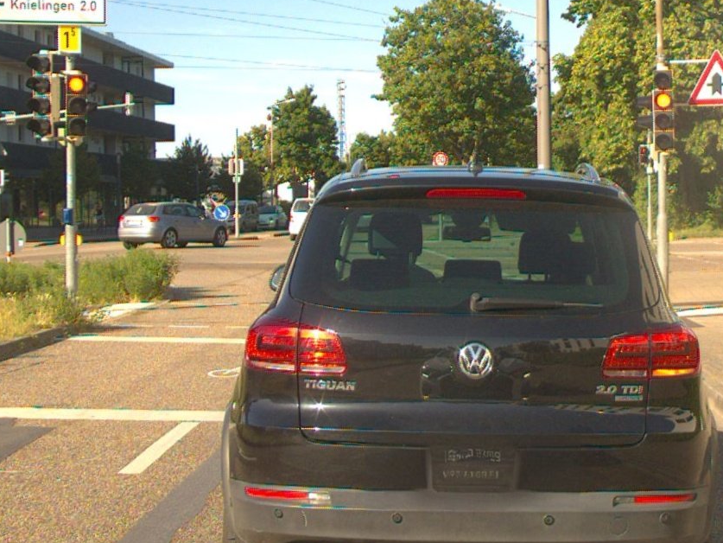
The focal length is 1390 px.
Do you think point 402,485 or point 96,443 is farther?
point 96,443

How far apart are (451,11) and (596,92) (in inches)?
706

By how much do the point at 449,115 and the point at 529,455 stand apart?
64505 millimetres

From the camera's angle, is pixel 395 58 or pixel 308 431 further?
pixel 395 58

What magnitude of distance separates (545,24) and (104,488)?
148 ft

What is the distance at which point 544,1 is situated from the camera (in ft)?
167

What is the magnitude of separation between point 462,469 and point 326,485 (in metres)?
0.46

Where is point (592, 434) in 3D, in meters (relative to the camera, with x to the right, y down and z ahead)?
(0.77, 0.52, 4.63)

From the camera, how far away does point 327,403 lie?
15.5 feet

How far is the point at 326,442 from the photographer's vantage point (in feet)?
15.7

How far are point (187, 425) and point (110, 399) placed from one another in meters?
1.51

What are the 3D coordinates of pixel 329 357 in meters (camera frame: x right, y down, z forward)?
(-0.11, 0.28, 4.80)

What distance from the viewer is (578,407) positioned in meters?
4.63

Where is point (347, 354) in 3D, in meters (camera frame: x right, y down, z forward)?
(-0.04, 0.25, 4.51)

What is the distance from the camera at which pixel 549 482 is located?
4.61 metres

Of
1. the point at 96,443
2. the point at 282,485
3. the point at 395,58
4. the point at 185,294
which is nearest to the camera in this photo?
the point at 282,485

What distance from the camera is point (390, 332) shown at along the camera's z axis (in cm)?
473

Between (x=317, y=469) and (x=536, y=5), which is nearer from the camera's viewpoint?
(x=317, y=469)

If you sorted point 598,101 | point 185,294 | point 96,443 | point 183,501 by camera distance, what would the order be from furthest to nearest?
point 598,101 > point 185,294 > point 96,443 > point 183,501

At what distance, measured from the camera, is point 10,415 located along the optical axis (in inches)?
407

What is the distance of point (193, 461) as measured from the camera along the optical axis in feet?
28.3

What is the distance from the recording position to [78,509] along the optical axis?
7245mm

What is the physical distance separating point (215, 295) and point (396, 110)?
44.6m
